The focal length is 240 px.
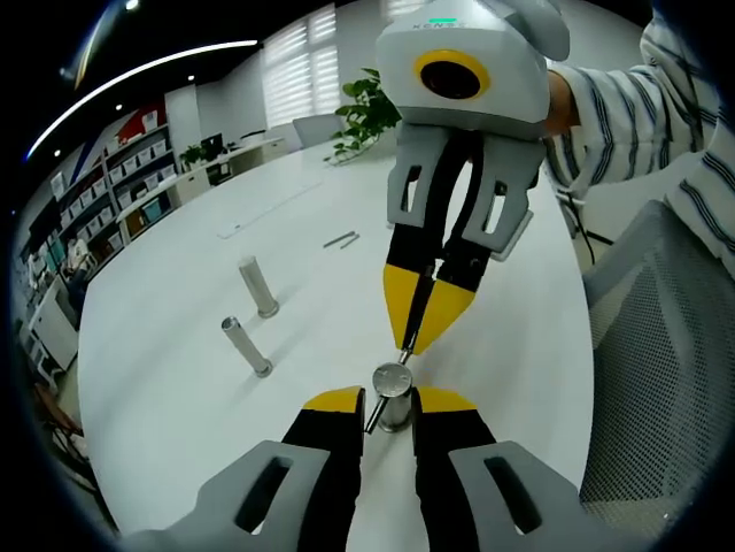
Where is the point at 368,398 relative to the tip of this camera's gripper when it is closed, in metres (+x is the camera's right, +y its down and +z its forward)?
(-0.016, 0.030, 0.052)

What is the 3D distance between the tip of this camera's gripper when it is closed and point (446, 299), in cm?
5.6

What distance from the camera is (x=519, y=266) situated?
0.28m

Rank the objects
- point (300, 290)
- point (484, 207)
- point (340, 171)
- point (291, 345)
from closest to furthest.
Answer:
point (484, 207) → point (291, 345) → point (300, 290) → point (340, 171)

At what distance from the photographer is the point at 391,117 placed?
2.284ft

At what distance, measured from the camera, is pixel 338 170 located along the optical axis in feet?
2.17

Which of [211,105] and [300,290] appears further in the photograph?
[211,105]

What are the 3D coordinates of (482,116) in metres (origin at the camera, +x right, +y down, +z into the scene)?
(0.044, -0.073, 0.084)

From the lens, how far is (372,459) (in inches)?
5.14

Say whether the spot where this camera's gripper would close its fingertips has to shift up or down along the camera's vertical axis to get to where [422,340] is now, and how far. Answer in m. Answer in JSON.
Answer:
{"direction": "up", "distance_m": 0.026}

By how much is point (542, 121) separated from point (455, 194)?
417 millimetres

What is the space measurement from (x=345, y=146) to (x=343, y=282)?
617 millimetres

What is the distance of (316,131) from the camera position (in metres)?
1.24

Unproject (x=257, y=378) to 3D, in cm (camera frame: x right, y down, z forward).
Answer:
(-11.0, 8.5, 17.8)

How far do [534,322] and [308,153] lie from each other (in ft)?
3.78

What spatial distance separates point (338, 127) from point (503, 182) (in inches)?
65.18

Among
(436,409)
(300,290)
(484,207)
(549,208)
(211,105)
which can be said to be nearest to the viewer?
(436,409)

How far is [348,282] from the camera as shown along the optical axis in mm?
270

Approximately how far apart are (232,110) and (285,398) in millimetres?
5585

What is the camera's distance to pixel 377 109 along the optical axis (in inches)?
27.27

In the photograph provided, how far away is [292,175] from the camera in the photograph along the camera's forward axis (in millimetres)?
689

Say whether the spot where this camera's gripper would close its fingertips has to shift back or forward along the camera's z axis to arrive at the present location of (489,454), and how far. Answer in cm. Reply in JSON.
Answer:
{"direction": "back", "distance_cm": 6.4}

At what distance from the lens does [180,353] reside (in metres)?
0.19

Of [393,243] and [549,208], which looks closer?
[393,243]

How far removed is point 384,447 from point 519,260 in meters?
0.27

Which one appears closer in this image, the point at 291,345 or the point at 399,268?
the point at 399,268

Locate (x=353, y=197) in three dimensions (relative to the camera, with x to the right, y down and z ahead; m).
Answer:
(-0.063, -0.170, 0.473)
